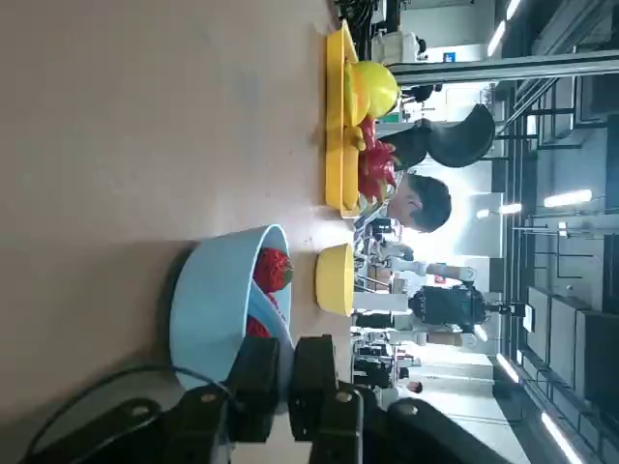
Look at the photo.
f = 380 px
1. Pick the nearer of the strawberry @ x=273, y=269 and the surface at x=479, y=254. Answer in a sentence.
It's the strawberry @ x=273, y=269.
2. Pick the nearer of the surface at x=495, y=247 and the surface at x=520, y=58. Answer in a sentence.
It's the surface at x=520, y=58.
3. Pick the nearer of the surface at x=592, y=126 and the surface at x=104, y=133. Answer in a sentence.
It's the surface at x=104, y=133.
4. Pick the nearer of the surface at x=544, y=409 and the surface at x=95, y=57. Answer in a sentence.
It's the surface at x=95, y=57.
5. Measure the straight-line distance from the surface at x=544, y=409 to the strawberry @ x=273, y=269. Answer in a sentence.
They're about 7.00 m apart.
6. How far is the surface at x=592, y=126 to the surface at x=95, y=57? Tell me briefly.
Just about 6.92 m.
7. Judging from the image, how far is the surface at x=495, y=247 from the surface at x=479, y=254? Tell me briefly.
0.32 m
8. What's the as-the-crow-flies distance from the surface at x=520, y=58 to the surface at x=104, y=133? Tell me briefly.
Approximately 1.02 m.
